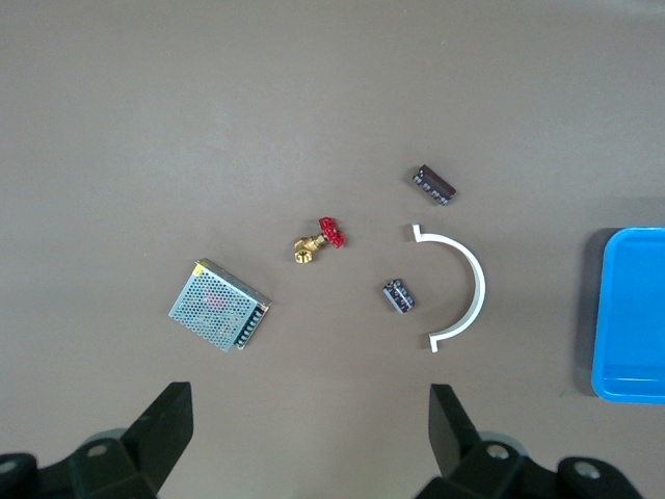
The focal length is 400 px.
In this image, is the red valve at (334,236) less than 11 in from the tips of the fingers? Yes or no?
no
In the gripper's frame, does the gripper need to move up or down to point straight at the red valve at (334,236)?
up
